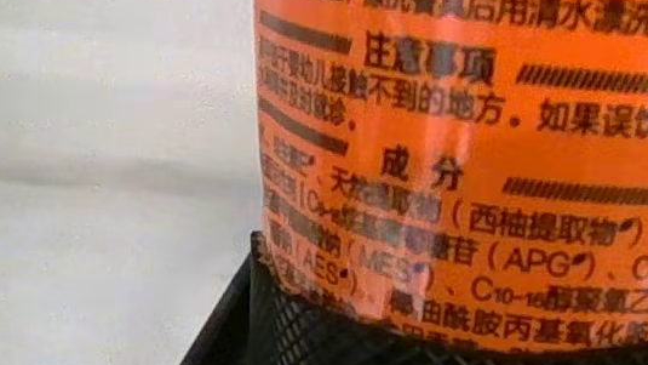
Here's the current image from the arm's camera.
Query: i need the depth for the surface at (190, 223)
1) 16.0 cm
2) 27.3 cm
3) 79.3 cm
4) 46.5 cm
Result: 4
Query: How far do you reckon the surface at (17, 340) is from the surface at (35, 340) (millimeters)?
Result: 11 mm.
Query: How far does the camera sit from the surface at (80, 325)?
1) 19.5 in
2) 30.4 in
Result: 1
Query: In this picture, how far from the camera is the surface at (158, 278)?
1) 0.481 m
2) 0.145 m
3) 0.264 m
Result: 1
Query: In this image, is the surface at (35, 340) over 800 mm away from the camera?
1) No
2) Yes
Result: 1
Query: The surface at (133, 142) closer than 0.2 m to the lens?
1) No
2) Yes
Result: 1
